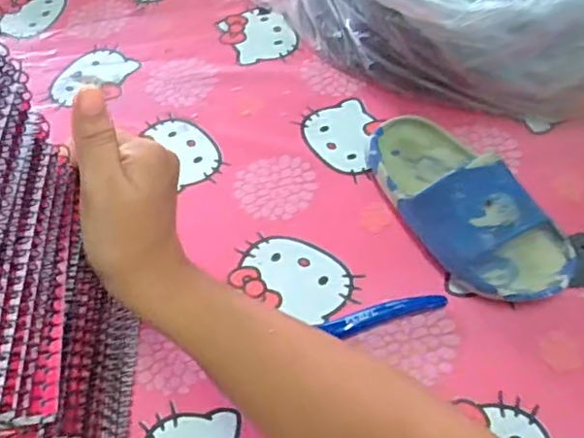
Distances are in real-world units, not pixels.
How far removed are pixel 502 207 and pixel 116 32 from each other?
0.419 metres

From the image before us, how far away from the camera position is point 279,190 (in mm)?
503

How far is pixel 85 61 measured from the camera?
59.0 cm

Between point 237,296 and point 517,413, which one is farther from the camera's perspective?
point 517,413

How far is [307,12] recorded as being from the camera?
1.930ft

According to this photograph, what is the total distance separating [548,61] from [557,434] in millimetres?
269

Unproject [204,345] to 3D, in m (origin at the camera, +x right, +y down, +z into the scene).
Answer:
(-0.046, 0.063, 0.315)

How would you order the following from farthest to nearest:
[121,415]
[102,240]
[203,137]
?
1. [203,137]
2. [121,415]
3. [102,240]

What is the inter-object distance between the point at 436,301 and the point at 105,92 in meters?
0.361

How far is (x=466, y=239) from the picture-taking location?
17.17 inches

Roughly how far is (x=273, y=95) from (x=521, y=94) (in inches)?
8.42

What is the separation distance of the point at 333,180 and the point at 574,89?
8.32 inches

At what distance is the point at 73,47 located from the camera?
599mm

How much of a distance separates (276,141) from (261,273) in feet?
0.421

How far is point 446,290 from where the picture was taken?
452 mm

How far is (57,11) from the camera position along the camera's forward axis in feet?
2.085

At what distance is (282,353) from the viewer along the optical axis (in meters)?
0.314

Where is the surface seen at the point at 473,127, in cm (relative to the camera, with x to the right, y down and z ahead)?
(15.5, -8.0, 52.6)

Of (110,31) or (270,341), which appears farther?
(110,31)

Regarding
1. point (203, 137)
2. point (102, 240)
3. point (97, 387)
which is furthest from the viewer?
point (203, 137)

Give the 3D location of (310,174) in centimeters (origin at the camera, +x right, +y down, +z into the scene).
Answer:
(1.5, -3.9, 51.0)

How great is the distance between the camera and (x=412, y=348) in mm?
432

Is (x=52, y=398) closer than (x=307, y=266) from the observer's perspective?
Yes
